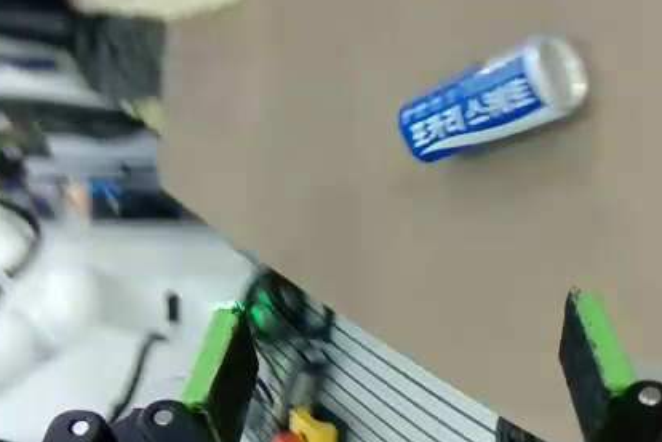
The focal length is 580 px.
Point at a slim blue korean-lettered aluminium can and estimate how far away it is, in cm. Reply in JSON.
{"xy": [534, 85], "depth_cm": 32.2}
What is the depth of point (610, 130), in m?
0.336
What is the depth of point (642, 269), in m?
0.313
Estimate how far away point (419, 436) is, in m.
0.664
